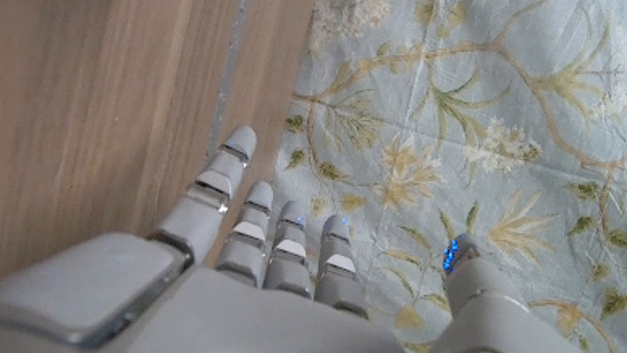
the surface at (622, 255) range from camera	535 mm
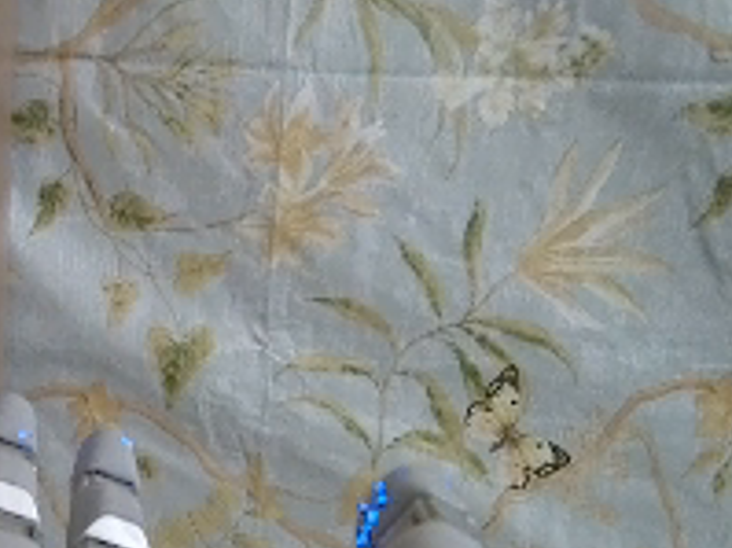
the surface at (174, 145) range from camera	542 mm
